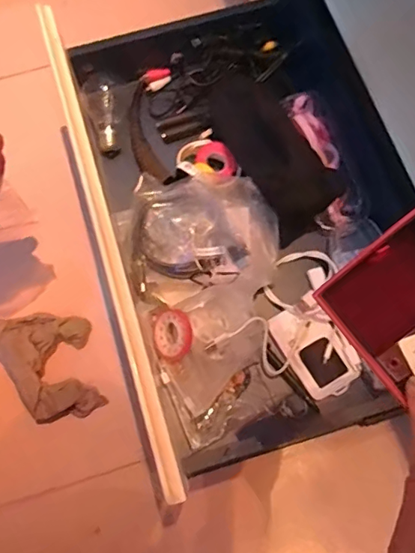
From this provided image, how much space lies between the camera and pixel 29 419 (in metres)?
0.608

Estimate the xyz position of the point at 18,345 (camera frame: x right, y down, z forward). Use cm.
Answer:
(-23.0, 8.4, 59.0)

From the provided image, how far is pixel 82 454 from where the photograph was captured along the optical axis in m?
0.598

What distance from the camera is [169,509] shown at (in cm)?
57.3

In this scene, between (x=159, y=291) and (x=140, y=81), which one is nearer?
(x=159, y=291)

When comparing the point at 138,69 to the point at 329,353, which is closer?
the point at 329,353

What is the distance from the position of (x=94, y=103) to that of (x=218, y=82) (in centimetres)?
16.1

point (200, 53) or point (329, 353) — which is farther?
point (200, 53)

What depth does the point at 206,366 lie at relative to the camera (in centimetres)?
51.2

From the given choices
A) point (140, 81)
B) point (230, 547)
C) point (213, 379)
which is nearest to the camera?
point (213, 379)

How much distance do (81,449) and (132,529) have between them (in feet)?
0.363

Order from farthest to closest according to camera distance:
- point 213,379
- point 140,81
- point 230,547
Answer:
point 140,81, point 230,547, point 213,379

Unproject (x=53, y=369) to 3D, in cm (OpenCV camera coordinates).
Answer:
(-20.8, 12.5, 65.7)

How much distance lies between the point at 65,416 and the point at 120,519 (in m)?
0.138

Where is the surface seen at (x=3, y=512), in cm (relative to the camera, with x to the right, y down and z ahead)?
(-24.4, 28.1, 57.7)

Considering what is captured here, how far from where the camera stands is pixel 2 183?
18.50 inches

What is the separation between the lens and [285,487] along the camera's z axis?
0.578m

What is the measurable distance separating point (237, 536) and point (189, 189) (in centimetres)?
40.3

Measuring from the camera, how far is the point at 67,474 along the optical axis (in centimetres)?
59.3

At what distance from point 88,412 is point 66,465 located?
0.068 metres

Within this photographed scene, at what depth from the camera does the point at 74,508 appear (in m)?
0.583

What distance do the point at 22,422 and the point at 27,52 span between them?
63.6cm

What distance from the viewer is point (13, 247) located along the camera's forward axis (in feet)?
2.208
